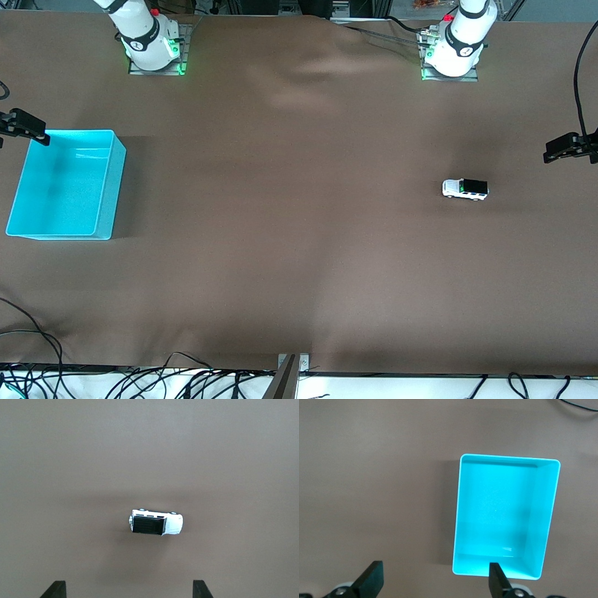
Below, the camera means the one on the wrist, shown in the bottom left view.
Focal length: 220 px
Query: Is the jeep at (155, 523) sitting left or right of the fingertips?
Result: right
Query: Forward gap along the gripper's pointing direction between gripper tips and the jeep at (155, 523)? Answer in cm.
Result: 33.5
